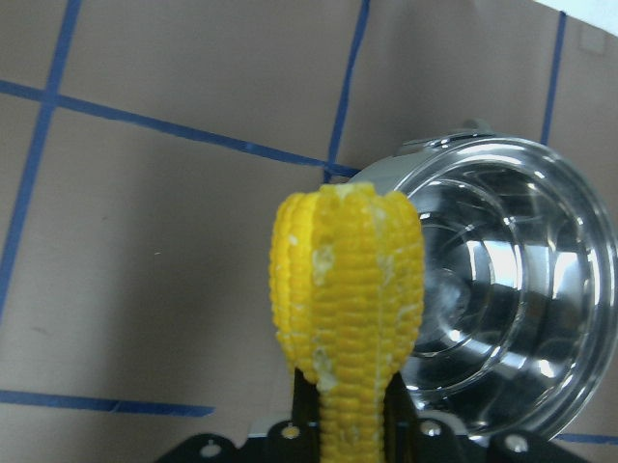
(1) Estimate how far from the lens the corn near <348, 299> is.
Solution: 5.6 inches
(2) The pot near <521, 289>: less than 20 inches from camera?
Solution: Yes
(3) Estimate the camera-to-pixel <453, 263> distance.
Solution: 16.4 inches
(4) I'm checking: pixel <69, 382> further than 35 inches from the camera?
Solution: No
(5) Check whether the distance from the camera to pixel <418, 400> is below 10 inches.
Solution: No
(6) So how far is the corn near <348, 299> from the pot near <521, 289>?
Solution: 12.2 inches
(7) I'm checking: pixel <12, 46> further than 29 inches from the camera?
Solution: No
